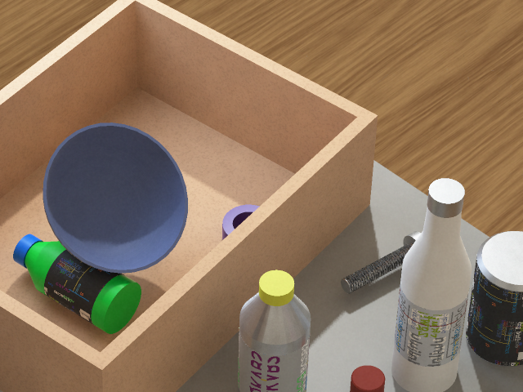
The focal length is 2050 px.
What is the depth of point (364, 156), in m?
1.950
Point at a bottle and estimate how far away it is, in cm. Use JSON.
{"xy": [79, 284], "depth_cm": 186.4}
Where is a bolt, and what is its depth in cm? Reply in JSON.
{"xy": [378, 266], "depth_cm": 192.9}
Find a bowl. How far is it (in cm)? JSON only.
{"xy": [115, 198], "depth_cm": 191.9}
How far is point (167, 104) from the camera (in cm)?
210.8
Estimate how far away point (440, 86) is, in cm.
330.1
